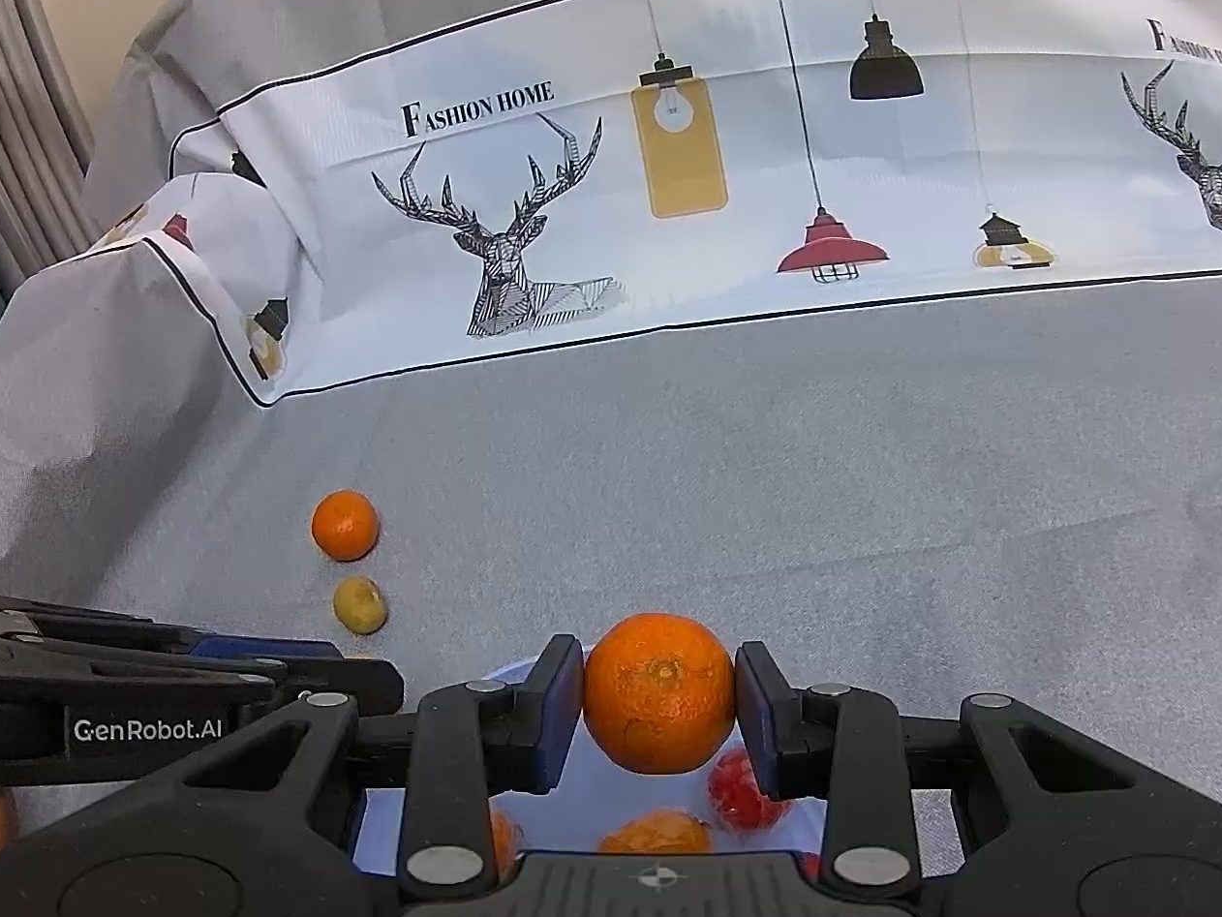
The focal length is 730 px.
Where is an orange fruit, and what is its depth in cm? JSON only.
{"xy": [658, 704], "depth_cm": 12.9}
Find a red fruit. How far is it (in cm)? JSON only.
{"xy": [740, 804], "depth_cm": 23.1}
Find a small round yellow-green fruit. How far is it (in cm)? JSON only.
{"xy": [357, 598], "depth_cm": 33.4}
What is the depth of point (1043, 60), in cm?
43.5
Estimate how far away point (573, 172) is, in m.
0.546
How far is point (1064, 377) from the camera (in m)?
0.373
